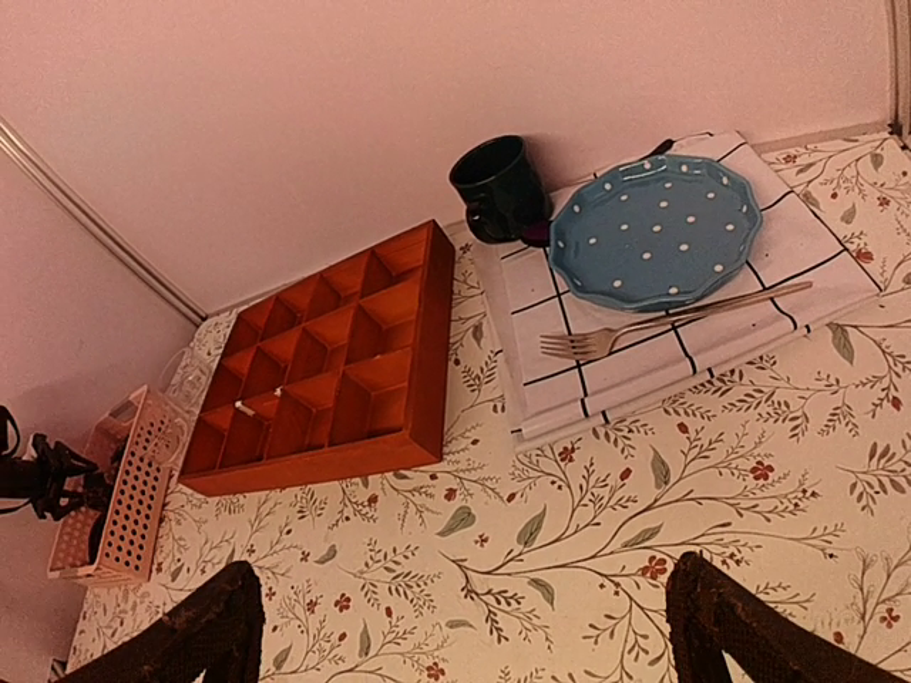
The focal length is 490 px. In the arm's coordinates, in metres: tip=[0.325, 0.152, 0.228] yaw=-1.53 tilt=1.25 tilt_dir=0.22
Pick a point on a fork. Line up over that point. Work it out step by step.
Fork: pixel (590, 345)
Going straight down, the gripper lands at: (645, 646)
Error right in the picture ≈ 0.005 m (measured parallel to the ground, though from here the point appears left of the landing spot)
Error up in the picture ≈ 0.230 m
Picture right, in the arm's axes = (cos(yaw), sin(yaw)) = (cos(-1.53), sin(-1.53)) = (0.041, -0.999)
Picture up, in the arm's axes = (-sin(yaw), cos(yaw)) = (0.999, 0.041)
Move = error right × picture right + error up × picture up = 0.005 × (0.041, -0.999) + 0.230 × (0.999, 0.041) = (0.230, 0.004) m
New position = tip + move = (0.325, 0.152) + (0.230, 0.004) = (0.555, 0.156) m
Distance to move = √(0.230² + 0.004²) = 0.230 m
Lined up before the move (within 0.02 m)? 0.230 ≥ 0.02, so no
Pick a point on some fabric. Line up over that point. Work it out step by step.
Fabric: pixel (555, 392)
Going straight down, the gripper lands at: (645, 646)
Error right in the picture ≈ -0.030 m
Error up in the picture ≈ 0.197 m
Picture right, in the arm's axes = (cos(yaw), sin(yaw)) = (cos(-1.53), sin(-1.53)) = (0.041, -0.999)
Picture up, in the arm's axes = (-sin(yaw), cos(yaw)) = (0.999, 0.041)
Move = error right × picture right + error up × picture up = -0.030 × (0.041, -0.999) + 0.197 × (0.999, 0.041) = (0.196, 0.038) m
New position = tip + move = (0.325, 0.152) + (0.196, 0.038) = (0.521, 0.190) m
Distance to move = √(0.196² + 0.038²) = 0.200 m
Lined up before the move (within 0.02 m)? 0.200 ≥ 0.02, so no
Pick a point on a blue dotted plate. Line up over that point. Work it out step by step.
Blue dotted plate: pixel (656, 234)
Going straight down, the gripper lands at: (645, 646)
Error right in the picture ≈ 0.095 m
Error up in the picture ≈ 0.315 m
Picture right, in the arm's axes = (cos(yaw), sin(yaw)) = (cos(-1.53), sin(-1.53)) = (0.041, -0.999)
Picture up, in the arm's axes = (-sin(yaw), cos(yaw)) = (0.999, 0.041)
Move = error right × picture right + error up × picture up = 0.095 × (0.041, -0.999) + 0.315 × (0.999, 0.041) = (0.319, -0.082) m
New position = tip + move = (0.325, 0.152) + (0.319, -0.082) = (0.644, 0.070) m
Distance to move = √(0.319² + (-0.082)²) = 0.329 m
Lined up before the move (within 0.02 m)? 0.329 ≥ 0.02, so no
